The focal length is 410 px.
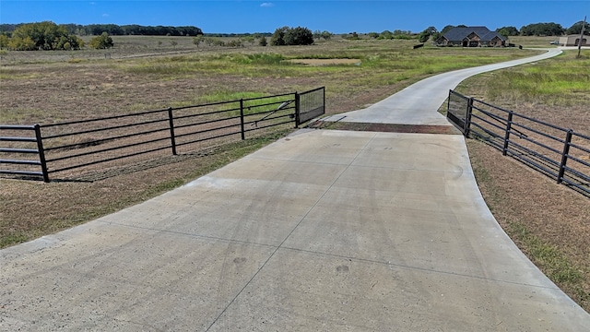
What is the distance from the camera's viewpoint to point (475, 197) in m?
6.98

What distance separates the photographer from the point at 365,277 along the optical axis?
456 centimetres

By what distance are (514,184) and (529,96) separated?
16.0 m

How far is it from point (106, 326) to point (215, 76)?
36.2 meters

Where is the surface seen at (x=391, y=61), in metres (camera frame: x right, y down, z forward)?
(12.47, -13.54, 52.62)

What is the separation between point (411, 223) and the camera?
5.95 metres

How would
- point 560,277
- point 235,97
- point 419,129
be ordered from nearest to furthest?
point 560,277, point 419,129, point 235,97

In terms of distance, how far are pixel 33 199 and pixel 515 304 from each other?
7.44 m

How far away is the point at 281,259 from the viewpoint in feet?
16.2

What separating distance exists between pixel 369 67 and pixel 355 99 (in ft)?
82.9

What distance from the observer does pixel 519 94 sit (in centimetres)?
2148

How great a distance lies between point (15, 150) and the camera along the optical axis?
791 cm

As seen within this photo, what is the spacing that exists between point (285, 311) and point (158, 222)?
113 inches

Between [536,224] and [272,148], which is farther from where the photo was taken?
[272,148]

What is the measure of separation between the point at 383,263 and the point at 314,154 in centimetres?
528

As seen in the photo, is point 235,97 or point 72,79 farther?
point 72,79

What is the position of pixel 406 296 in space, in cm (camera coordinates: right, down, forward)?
(115, 134, 419)

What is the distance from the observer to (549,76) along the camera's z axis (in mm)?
30766

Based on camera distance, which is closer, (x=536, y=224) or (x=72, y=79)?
(x=536, y=224)

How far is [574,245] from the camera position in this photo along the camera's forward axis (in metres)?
5.29

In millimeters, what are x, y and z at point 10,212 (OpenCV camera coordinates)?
(-4517, 739, 6457)

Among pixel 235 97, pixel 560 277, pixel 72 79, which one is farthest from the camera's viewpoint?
pixel 72 79

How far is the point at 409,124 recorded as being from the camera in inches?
542
